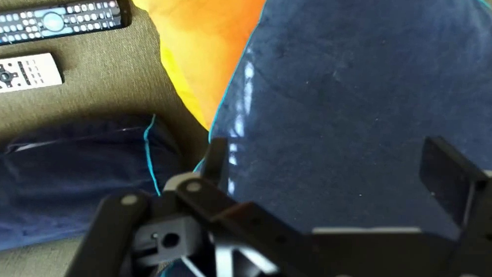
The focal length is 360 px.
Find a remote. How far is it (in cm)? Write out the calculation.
Position in the image: (41, 22)
Edge pixels: (49, 5), (53, 37)
Size in the image = √((53 - 49)² + (37 - 5)²) = 32 px
Physical size ≈ 4.5 cm
Distance from the camera = focal length × physical size / size in the image = 360 × 4.5 / 32 = 50.6 cm
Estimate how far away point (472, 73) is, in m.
0.315
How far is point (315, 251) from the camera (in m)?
0.078
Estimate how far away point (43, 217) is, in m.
0.530
